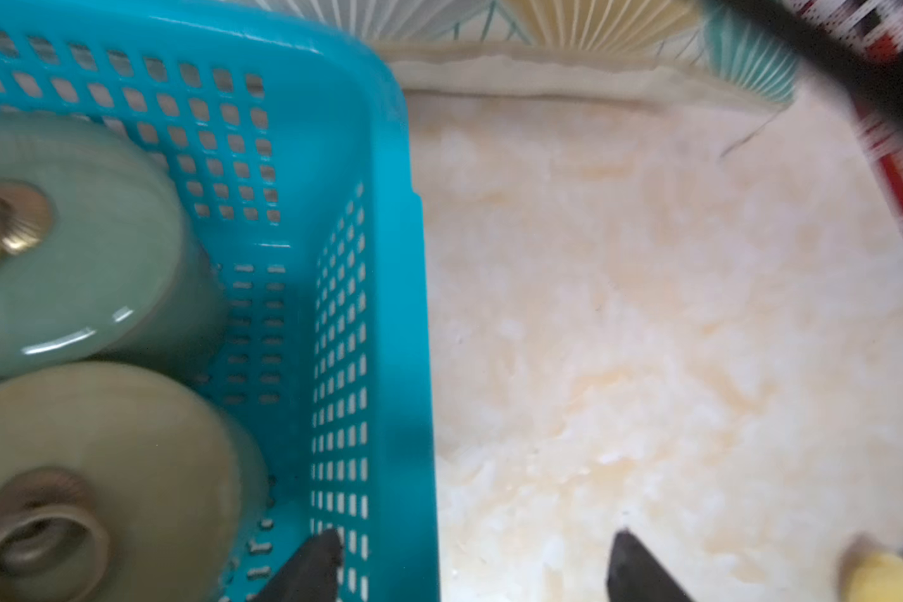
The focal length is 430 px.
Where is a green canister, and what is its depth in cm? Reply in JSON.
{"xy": [28, 253], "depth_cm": 11.6}
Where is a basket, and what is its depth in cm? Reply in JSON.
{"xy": [260, 106], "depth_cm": 17.0}
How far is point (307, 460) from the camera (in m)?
0.207
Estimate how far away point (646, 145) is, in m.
0.345
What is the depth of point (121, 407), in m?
0.116
